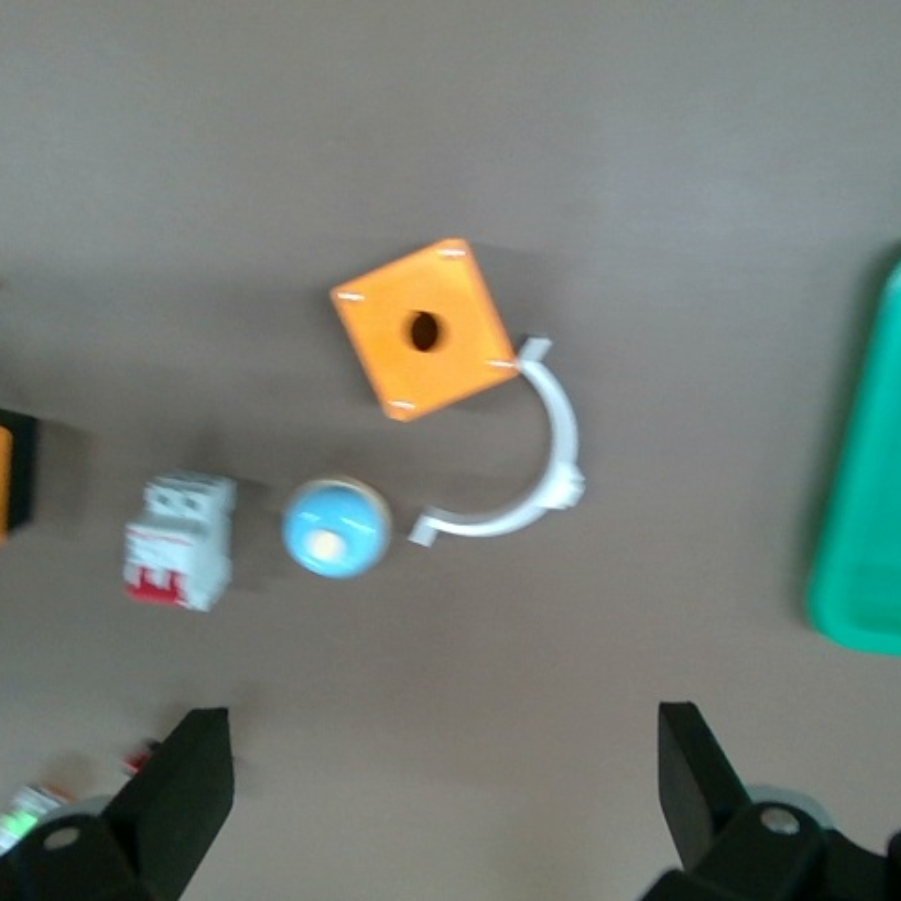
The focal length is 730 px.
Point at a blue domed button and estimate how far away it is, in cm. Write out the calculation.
Pixel: (335, 520)
Endpoints: (284, 528), (389, 528)
Size in pixels = 389 - 284 = 105 px
Actual size ≈ 6.5 cm
Depth = focal length * actual size / size in pixels = 730 * 6.5 / 105 = 45.2 cm
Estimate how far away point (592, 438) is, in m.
0.468
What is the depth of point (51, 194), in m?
0.435
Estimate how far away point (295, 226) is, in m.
0.437
